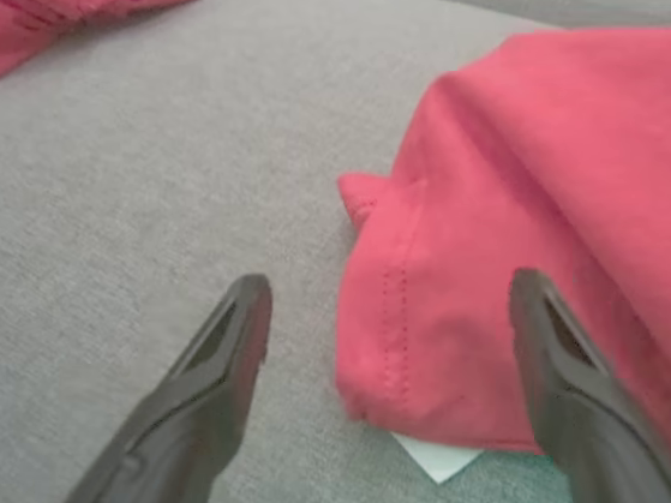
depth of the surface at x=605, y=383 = 3.1 in.
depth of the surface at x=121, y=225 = 7.9 in.
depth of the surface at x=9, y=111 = 10.0 in.
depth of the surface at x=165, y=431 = 3.2 in.
